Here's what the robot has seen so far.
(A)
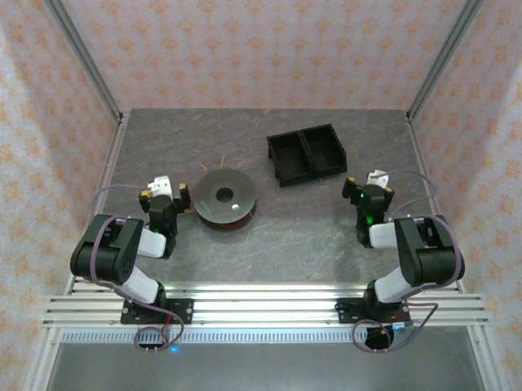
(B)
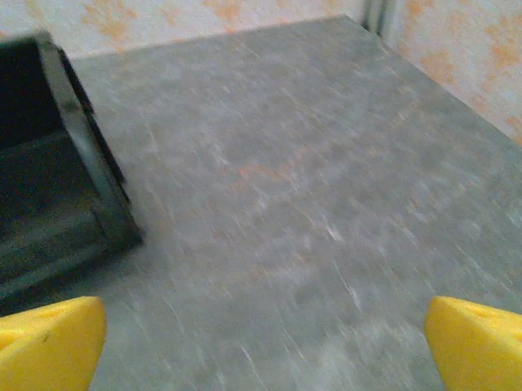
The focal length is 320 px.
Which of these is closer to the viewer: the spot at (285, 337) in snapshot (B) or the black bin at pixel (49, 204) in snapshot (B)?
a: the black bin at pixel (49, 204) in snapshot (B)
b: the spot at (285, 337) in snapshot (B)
b
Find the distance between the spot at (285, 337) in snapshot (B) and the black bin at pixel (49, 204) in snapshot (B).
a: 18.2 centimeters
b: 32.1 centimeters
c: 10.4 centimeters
a
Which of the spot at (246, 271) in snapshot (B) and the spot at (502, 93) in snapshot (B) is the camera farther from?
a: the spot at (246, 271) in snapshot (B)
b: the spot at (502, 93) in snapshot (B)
b
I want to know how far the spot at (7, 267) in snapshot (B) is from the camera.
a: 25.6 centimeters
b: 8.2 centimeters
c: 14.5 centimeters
c
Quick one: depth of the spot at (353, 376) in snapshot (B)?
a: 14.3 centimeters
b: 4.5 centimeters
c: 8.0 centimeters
a
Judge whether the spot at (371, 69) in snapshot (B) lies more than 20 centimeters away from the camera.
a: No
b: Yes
b
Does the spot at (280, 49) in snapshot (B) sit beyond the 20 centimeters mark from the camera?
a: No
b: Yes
b
